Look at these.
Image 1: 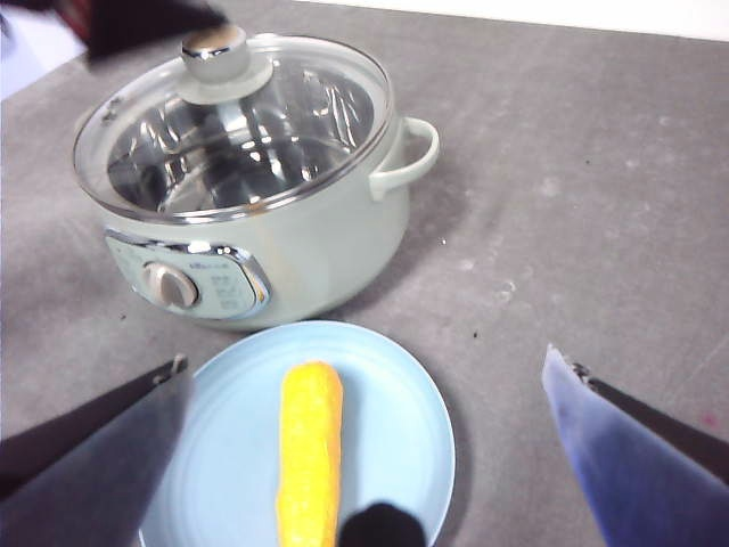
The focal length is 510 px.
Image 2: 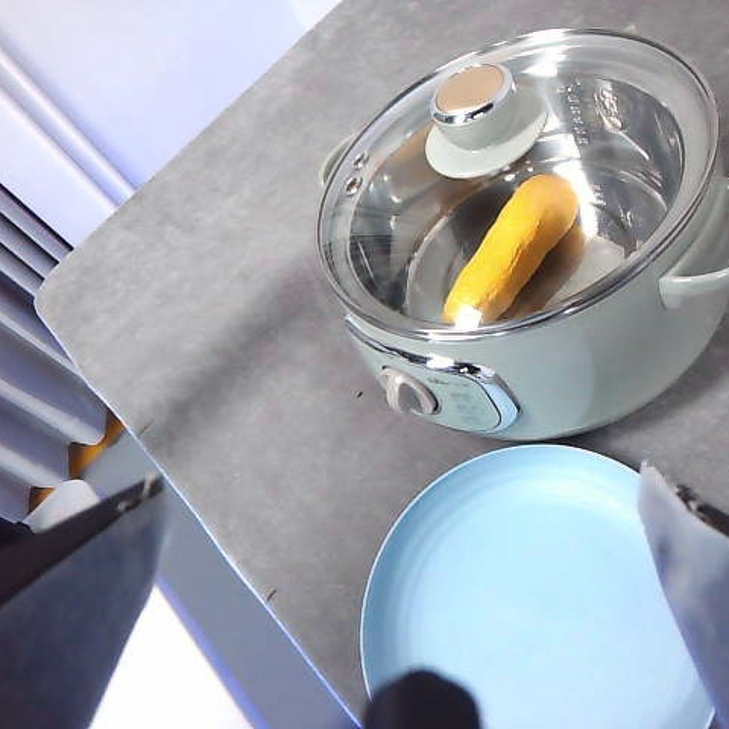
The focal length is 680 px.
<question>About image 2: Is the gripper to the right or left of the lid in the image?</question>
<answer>left</answer>
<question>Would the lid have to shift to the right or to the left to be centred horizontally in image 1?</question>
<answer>right</answer>
